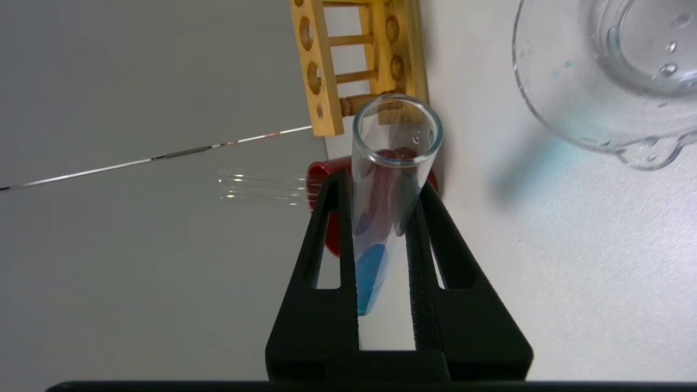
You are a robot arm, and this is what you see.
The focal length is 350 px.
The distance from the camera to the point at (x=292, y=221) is 484 mm.
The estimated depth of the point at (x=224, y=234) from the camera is 442 mm.
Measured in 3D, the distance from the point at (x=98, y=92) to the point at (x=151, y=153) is 76 mm.
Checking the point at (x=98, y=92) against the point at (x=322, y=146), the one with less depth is the point at (x=98, y=92).
